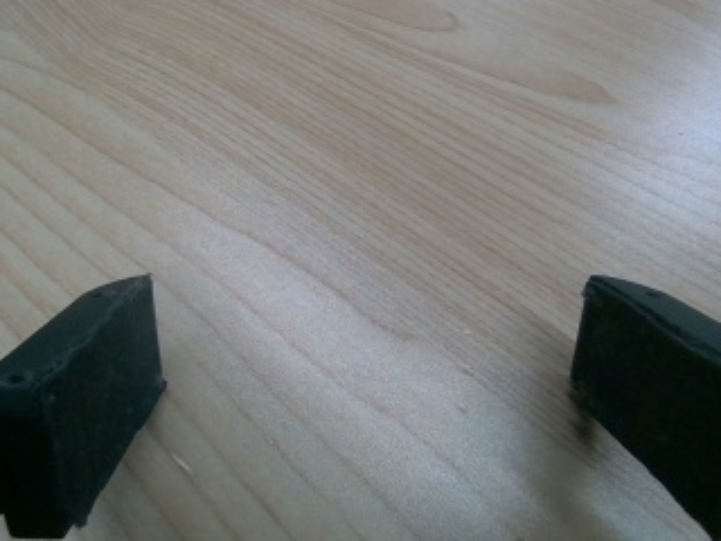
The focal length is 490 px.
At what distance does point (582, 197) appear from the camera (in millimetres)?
125

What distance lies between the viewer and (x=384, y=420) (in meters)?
0.10

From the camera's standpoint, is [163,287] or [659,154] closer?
[163,287]

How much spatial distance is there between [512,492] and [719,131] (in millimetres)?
115

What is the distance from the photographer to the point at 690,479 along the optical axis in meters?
0.07

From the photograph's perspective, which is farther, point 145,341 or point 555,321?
point 555,321

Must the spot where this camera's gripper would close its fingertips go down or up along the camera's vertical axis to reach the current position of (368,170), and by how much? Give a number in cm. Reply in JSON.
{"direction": "up", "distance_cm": 3.2}

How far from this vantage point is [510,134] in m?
0.13

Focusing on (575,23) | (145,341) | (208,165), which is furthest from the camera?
(575,23)

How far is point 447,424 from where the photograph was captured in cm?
9.7

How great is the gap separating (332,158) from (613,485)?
0.306ft

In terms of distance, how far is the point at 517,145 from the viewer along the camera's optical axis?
0.13 metres

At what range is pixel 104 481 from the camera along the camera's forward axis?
0.225 feet

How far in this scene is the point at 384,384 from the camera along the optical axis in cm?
9.9

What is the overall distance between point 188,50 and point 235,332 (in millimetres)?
93

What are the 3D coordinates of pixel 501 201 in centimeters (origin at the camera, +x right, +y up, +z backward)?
(3.4, 1.7, -12.3)

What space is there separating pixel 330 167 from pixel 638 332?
0.259 feet

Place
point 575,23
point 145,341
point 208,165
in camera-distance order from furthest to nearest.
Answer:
point 575,23 → point 208,165 → point 145,341

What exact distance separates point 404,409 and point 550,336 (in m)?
0.04

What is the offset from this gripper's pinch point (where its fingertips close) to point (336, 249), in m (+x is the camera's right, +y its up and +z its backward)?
(-0.006, 0.011, -0.001)

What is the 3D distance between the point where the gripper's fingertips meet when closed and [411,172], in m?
0.04

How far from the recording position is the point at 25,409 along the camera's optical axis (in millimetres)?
54

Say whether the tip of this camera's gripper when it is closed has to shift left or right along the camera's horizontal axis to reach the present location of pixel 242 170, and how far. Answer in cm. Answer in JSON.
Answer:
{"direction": "left", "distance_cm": 3.1}

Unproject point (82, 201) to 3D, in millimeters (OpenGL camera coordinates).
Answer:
(-69, 17, -116)

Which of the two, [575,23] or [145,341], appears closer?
[145,341]

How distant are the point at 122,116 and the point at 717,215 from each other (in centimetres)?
15.5

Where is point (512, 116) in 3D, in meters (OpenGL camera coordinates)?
(0.042, 0.042, -0.137)
